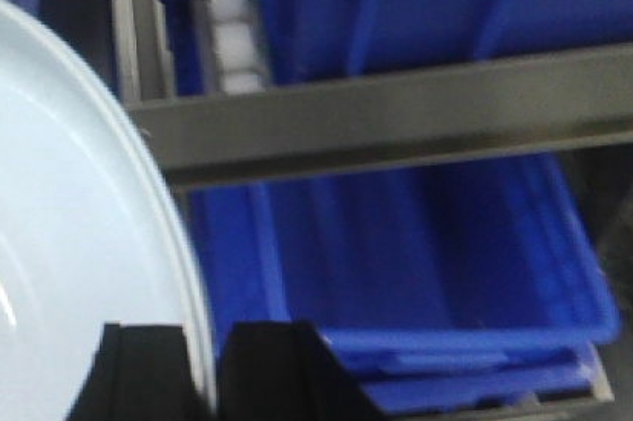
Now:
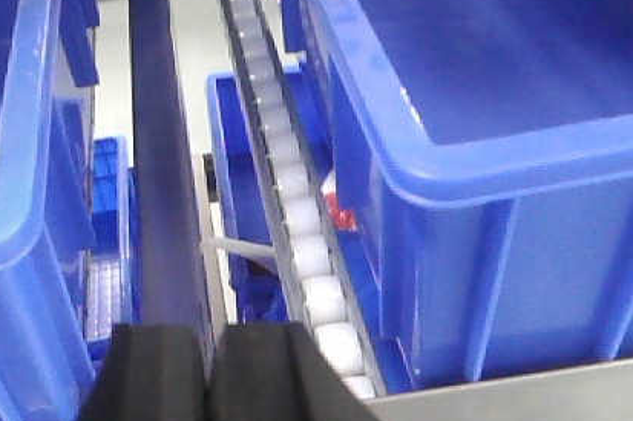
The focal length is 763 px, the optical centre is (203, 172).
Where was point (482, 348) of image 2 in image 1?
[362, 42]
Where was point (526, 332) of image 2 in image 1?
[402, 29]
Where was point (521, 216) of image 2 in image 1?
out of view
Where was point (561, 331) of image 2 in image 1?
[436, 29]
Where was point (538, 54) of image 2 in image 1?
out of view
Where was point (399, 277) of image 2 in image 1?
out of view
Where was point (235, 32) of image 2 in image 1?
out of view
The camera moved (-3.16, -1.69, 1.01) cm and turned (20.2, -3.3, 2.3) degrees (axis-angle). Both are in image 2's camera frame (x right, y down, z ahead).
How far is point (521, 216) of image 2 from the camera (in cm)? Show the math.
Same point in image 1: out of view, so can't triangulate
Estimated depth ≈ 29.5 cm
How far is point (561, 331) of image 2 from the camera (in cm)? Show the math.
Same point in image 1: (436, 29)
Lens distortion: small
Corrected for the turn = (436, 29) rotated by (-20.2, 3.3, -2.3) degrees = (483, 290)
Parallax in x = 483 - 561 = -78 px
Pixels from centre = 483 - 203 = 280 px
Depth = (focal length · move right - pixels from centre · move ahead) / parallax = (763 · (-3.16) - 280 · 1.01) / (-78) = (-2411.08 - 282.8) / (-78) = -2693.88 / (-78) = 34.5 cm
